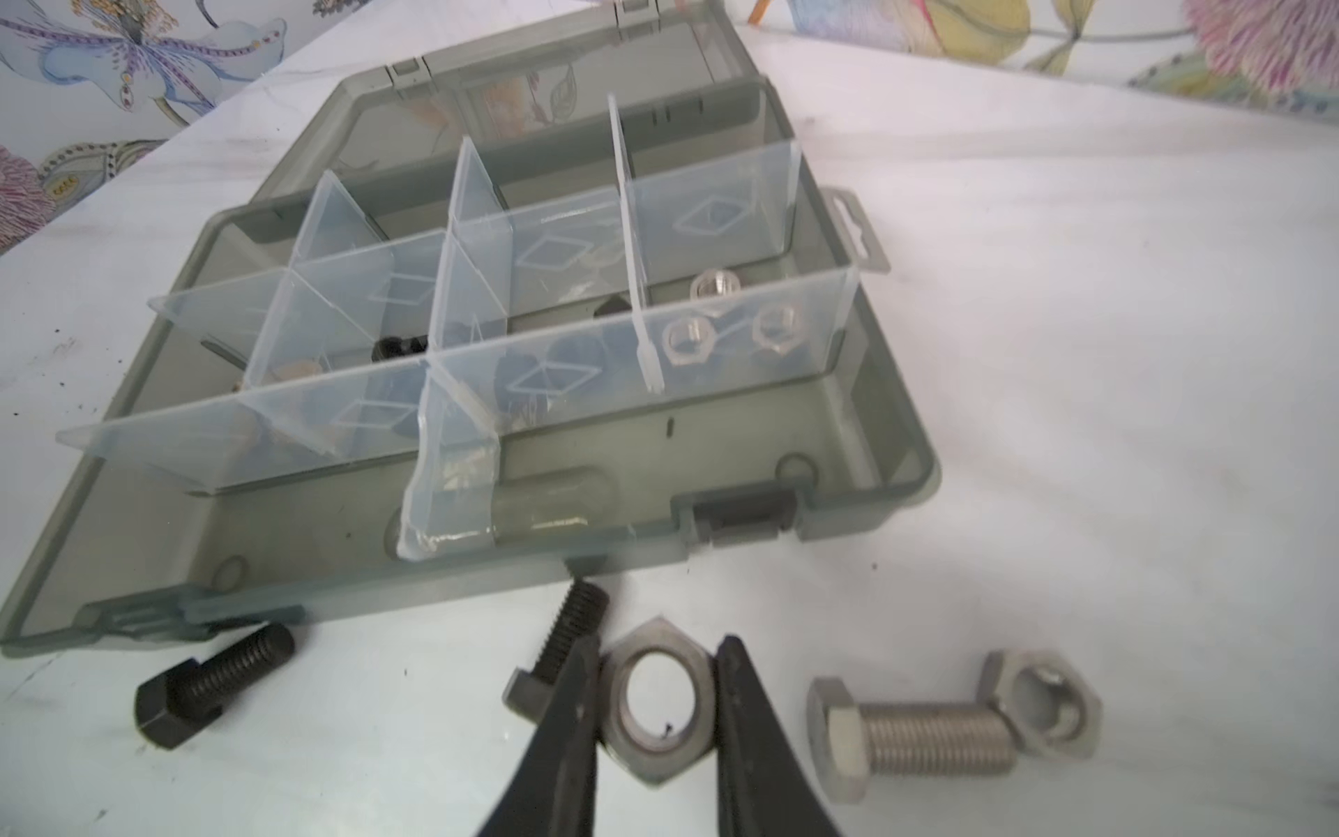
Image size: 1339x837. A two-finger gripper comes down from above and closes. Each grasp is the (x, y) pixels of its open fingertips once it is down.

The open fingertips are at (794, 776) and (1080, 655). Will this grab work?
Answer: Yes

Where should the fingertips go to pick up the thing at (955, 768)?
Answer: [[916, 651], [981, 836]]

